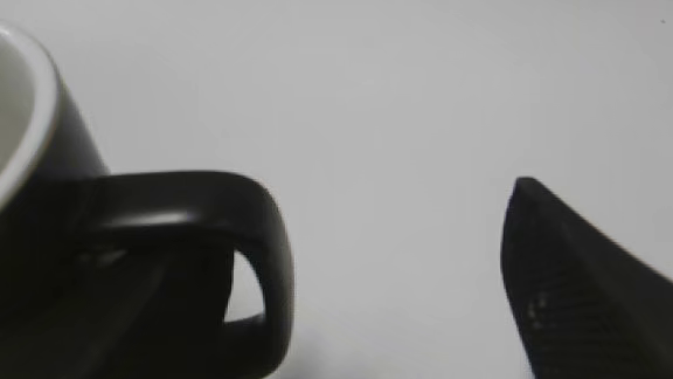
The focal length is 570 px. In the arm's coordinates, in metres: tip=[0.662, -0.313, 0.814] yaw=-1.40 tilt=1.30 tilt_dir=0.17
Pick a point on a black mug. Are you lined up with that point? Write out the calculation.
Black mug: pixel (157, 234)
Spot straight below the gripper: (364, 341)
Gap right in the image ≈ -0.033 m
Gap up in the image ≈ -0.024 m (measured in the arm's xy plane; from this camera angle, the point appears above the landing spot)
Image right, in the arm's axes = (cos(yaw), sin(yaw)) = (cos(-1.40), sin(-1.40)) = (0.170, -0.985)
Image up, in the arm's axes = (-sin(yaw), cos(yaw)) = (0.985, 0.170)
Move = gap right × image right + gap up × image up = -0.033 × (0.170, -0.985) + (-0.024) × (0.985, 0.170) = (-0.029, 0.028) m
New position = tip + move = (0.662, -0.313) + (-0.029, 0.028) = (0.633, -0.285) m
Distance to move = √((-0.029)² + 0.028²) = 0.040 m
Lined up (within 0.02 m)? 0.040 ≥ 0.02, so no
